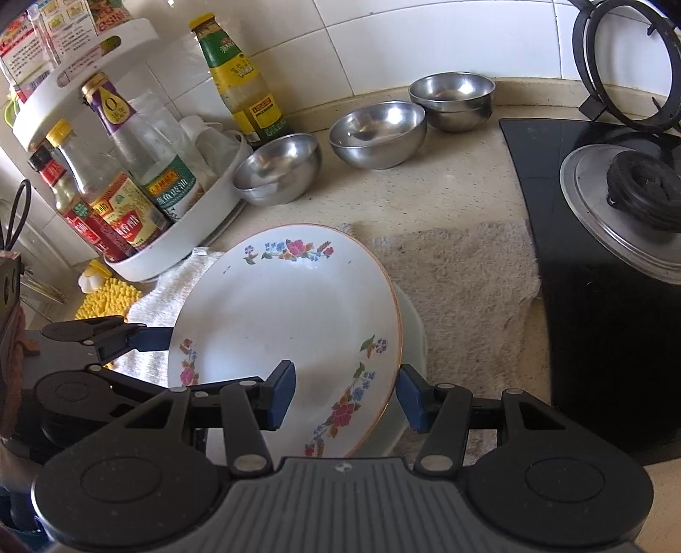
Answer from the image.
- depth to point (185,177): 34 centimeters.
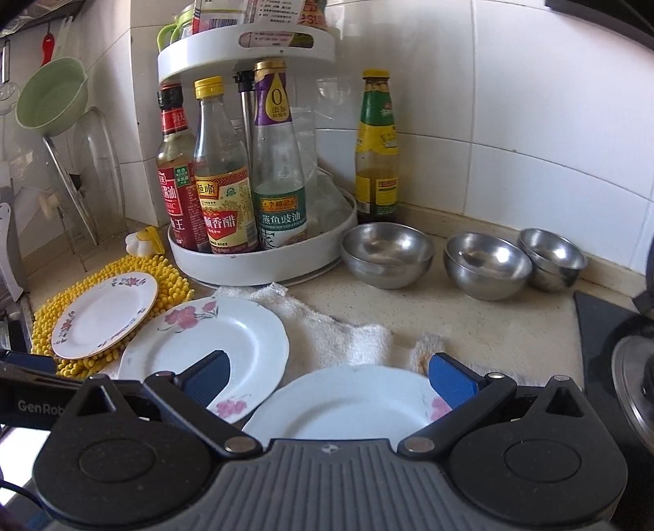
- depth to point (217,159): 30 centimeters.
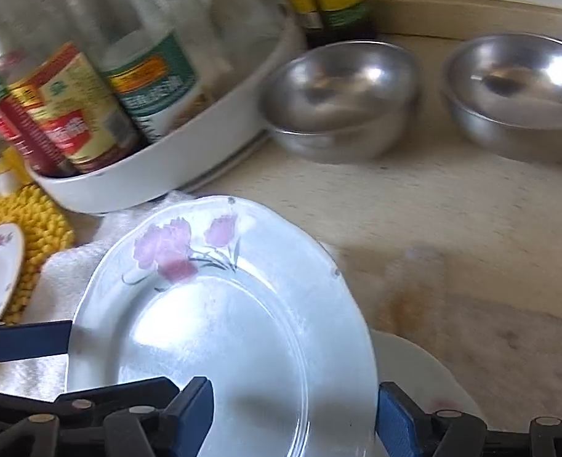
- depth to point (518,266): 23 centimeters.
